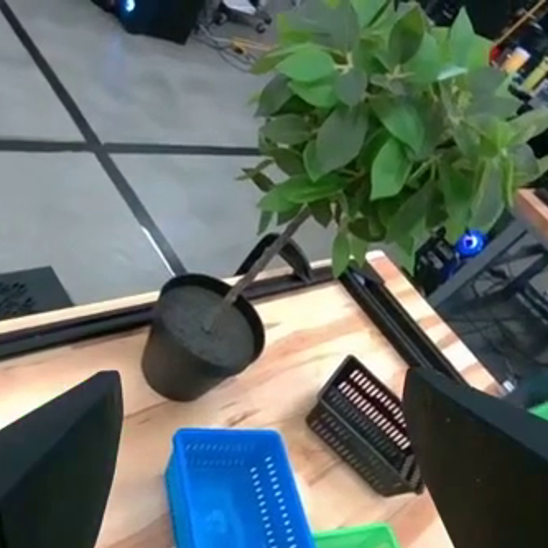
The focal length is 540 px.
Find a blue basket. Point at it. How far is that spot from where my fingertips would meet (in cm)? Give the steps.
Where the fingertips would meet: pixel (263, 394), depth ≈ 11.0 cm
Blue basket: pixel (239, 524), depth ≈ 50.4 cm
Forward = object depth - fingertip depth = 50.4 - 11.0 = 39.4 cm
Right of the fingertips ≈ 1.4 cm
Down from the fingertips ≈ 19.2 cm
Distance = √(forward² + right² + down²) = √(39.4² + 1.4² + 19.2²) = 43.9 cm
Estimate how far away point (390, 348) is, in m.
0.834
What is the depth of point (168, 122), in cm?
282.1
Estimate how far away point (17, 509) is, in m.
0.062
